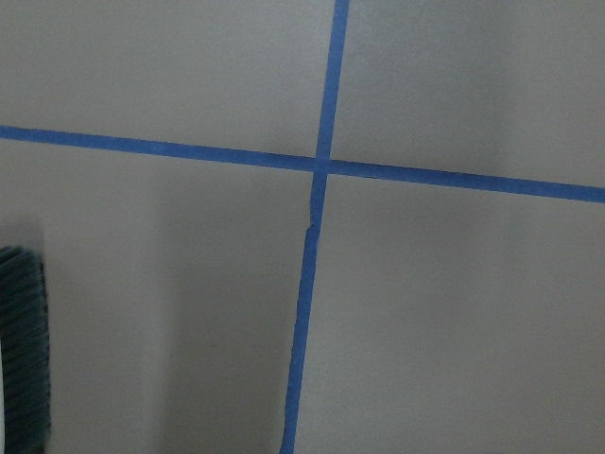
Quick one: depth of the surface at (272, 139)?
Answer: Looks like 0.31 m.
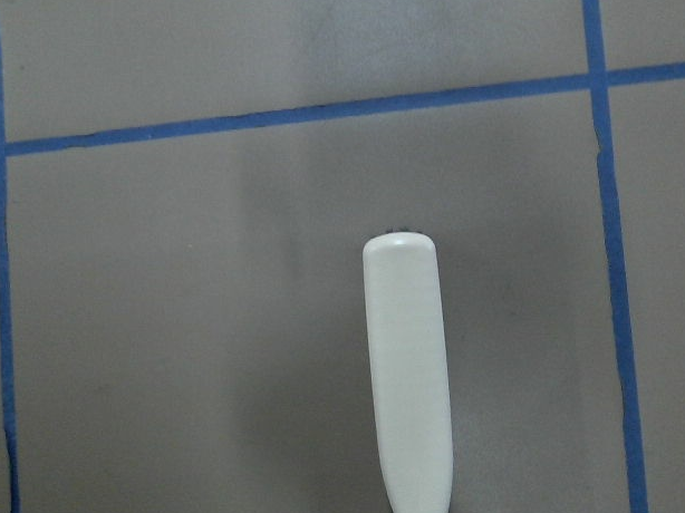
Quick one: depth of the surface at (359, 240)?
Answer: Looks like 0.33 m.
